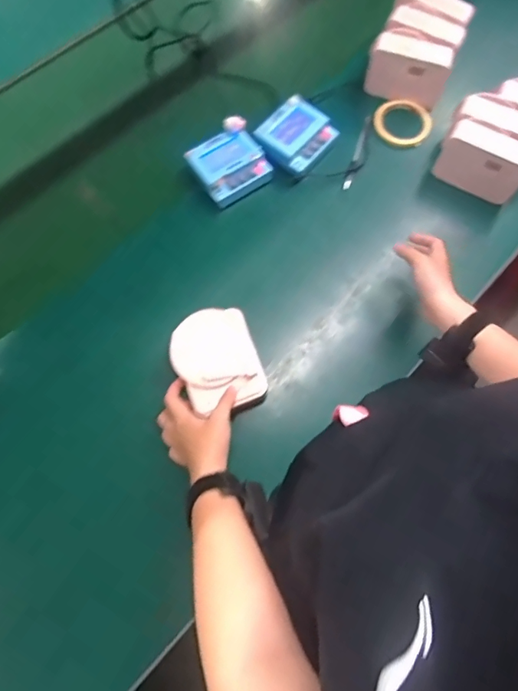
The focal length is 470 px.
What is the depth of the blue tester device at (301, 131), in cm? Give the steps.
Edges: (318, 109), (273, 161)
Actual size ≈ 11.4 cm
Apparent size = sqrt((318 - 273)^2 + (161 - 109)^2) = 69 px
Distance from the camera = focal length * actual size / apparent size = 470 * 11.4 / 69 = 77.7 cm
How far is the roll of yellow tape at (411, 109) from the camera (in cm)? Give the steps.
Edges: (372, 124), (432, 124)
Actual size ≈ 10.5 cm
Apparent size = 432 - 372 = 60 px
Distance from the camera = focal length * actual size / apparent size = 470 * 10.5 / 60 = 82.2 cm
